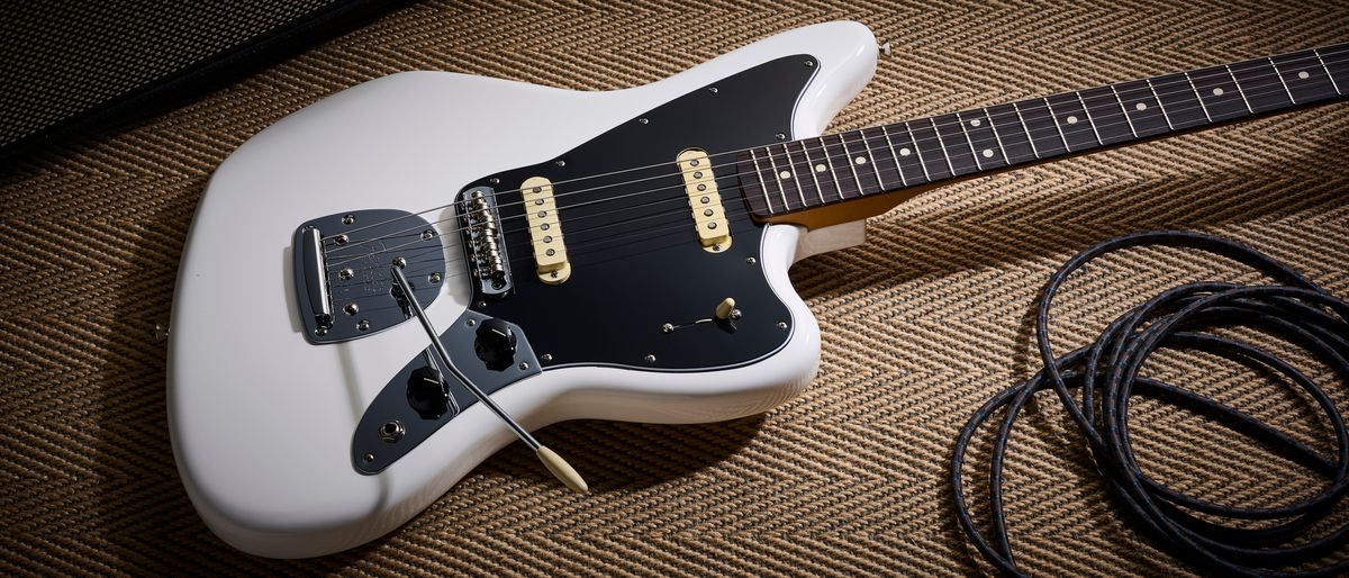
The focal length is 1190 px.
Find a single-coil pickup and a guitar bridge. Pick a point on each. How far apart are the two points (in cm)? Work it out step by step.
Single-coil pickup: pixel (545, 231), depth ≈ 72.1 cm
Guitar bridge: pixel (485, 241), depth ≈ 71.3 cm
Difference across the image ≈ 3.6 cm
Depth difference = 72.1 − 71.3 = 0.8 cm
Total distance = √(difference across the image² + depth difference²) = √(3.6² + 0.8²) = 3.7 cm
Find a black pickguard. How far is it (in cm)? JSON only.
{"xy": [622, 258], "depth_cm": 72.0}
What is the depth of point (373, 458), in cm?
66.8
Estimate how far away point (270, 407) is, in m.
0.675
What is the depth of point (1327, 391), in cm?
78.6
